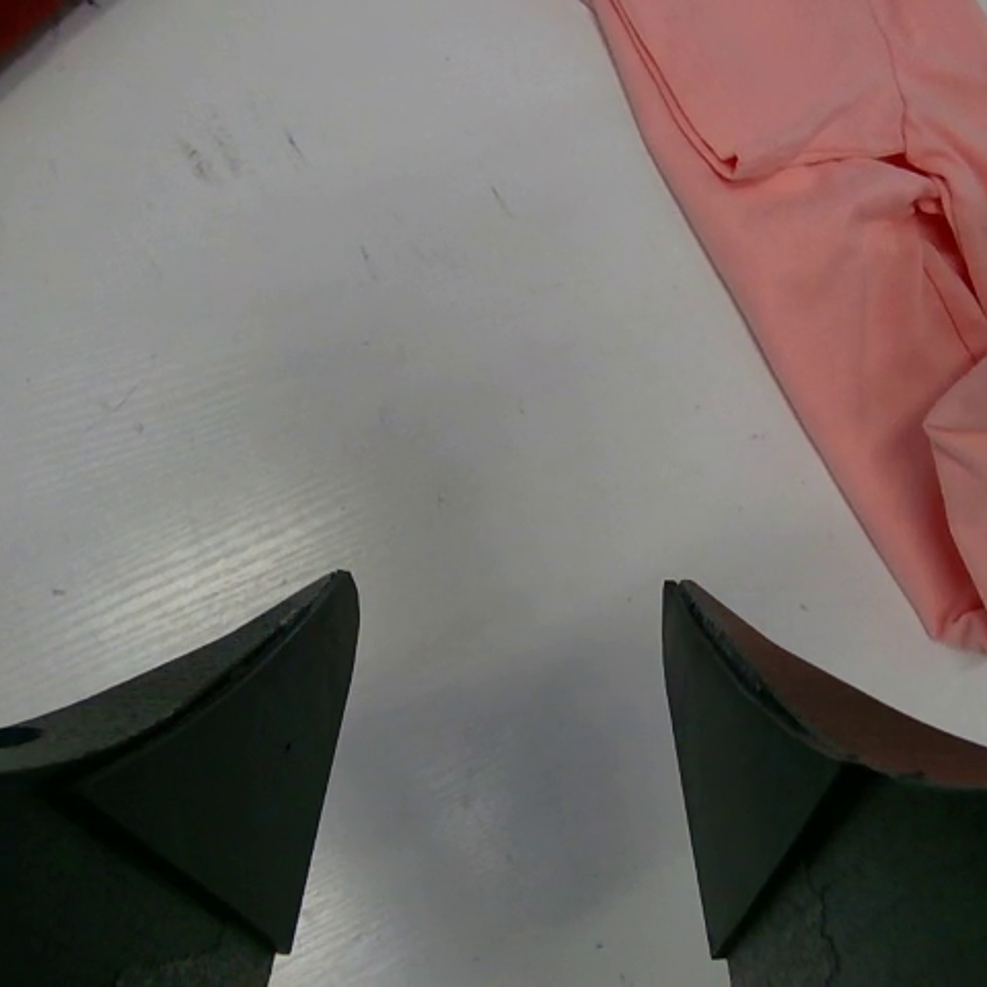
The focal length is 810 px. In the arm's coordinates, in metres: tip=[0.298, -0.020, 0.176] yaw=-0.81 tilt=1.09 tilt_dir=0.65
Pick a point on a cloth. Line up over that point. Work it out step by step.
Cloth: pixel (872, 173)
Spot straight below the gripper: (433, 626)
Error right in the image ≈ 0.193 m
Error up in the image ≈ 0.210 m
Image right, in the arm's axes = (cos(yaw), sin(yaw)) = (cos(-0.81), sin(-0.81)) = (0.689, -0.724)
Image up, in the arm's axes = (-sin(yaw), cos(yaw)) = (0.724, 0.689)
Move = error right × image right + error up × image up = 0.193 × (0.689, -0.724) + 0.210 × (0.724, 0.689) = (0.285, 0.005) m
Target = tip + move = (0.298, -0.020) + (0.285, 0.005) = (0.583, -0.015) m
Distance to move = √(0.285² + 0.005²) = 0.285 m
Lined up already (within 0.02 m)? 0.285 ≥ 0.02, so no
